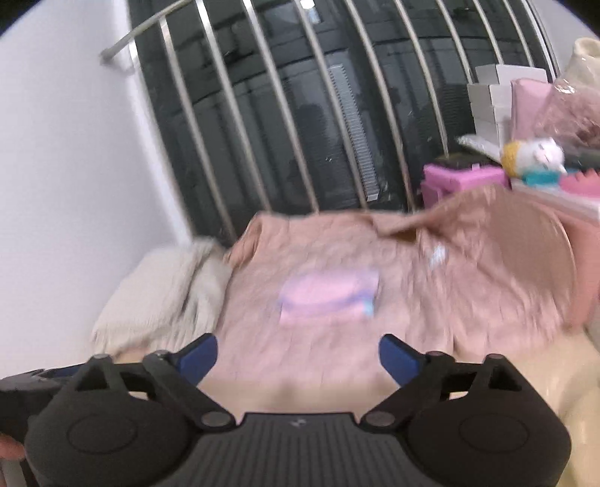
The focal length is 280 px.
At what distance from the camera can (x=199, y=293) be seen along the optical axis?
490 mm

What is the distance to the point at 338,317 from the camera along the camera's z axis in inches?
15.72

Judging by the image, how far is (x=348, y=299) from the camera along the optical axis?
0.39 m

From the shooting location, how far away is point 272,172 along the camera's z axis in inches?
30.60

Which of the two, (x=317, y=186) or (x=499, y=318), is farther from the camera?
(x=317, y=186)

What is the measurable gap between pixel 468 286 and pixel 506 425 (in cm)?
37.1

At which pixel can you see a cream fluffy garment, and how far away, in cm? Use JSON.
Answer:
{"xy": [168, 288], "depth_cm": 47.2}

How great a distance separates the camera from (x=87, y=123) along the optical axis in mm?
557

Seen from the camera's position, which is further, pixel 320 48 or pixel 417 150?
pixel 417 150

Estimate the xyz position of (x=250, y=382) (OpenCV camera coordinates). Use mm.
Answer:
(-62, 141, 328)

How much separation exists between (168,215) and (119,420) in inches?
39.57

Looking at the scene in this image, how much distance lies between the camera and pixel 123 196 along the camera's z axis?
71.7 centimetres

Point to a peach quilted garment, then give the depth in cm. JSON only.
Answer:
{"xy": [337, 247], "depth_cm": 64.0}

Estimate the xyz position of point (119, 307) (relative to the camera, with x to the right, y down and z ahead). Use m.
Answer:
(-0.369, 0.076, 0.483)

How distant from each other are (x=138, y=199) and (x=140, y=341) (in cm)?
54.7

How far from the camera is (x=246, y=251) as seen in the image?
0.75 m

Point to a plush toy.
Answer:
(532, 153)

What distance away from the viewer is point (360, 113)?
2.235 ft

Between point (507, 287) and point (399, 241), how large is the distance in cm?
28.3

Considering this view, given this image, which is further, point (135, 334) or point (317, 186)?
point (317, 186)
